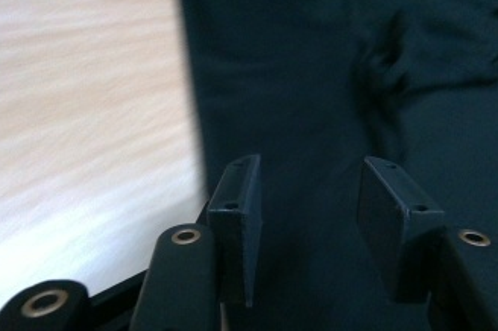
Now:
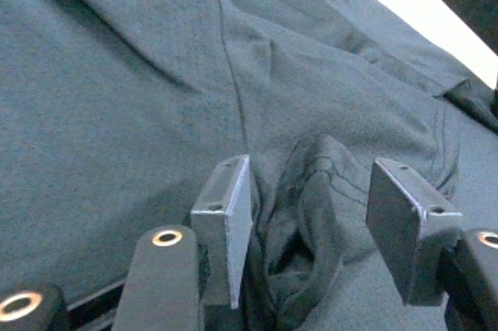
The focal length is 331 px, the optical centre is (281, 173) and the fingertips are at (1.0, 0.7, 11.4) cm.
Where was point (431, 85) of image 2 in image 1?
[487, 3]
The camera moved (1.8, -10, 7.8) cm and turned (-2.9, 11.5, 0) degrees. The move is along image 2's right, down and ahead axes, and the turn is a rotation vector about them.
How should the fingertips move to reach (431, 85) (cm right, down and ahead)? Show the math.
Match in image 1: (487, 3)
Lens distortion: small
Corrected for the turn = (487, 3) rotated by (2.9, -11.5, 0) degrees = (408, -1)
Disparity in y = -1 - 85 = -86 px
Pixels from centre = -1 - 173 = -174 px
Depth = (focal length × move down - pixels from centre × move ahead) / disparity = (331 × (-10) - (-174) × 7.8) / (-86) = (-3310 - (-1357.2)) / (-86) = -1952.8 / (-86) = 22.7 cm
Right of the camera = (x - centre x) × depth / focal length = (431 - 281) × 22.7 / 331 = 10.3 cm
Down from the camera = (y - centre y) × depth / focal length = (85 - 173) × 22.7 / 331 = -6.0 cm
From the fingertips = (right, down, depth) - fingertips = (10.3, -6.0, 22.7) - (1.0, 0.7, 11.4) = (9.3, -6.7, 11.3) cm
Would the fingertips close on that exact spot? no
